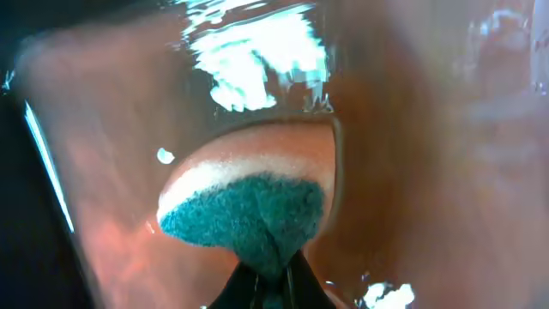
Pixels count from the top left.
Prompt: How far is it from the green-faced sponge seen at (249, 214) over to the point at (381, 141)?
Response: Estimated: 45 mm.

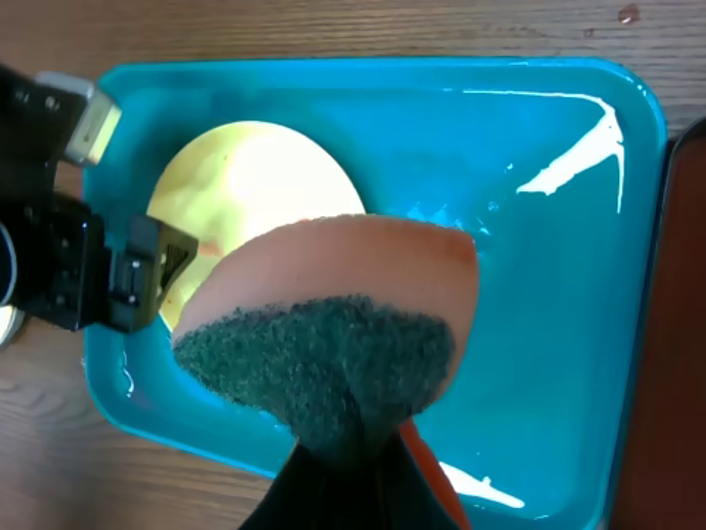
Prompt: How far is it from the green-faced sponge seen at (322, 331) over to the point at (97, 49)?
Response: Estimated: 424 mm.

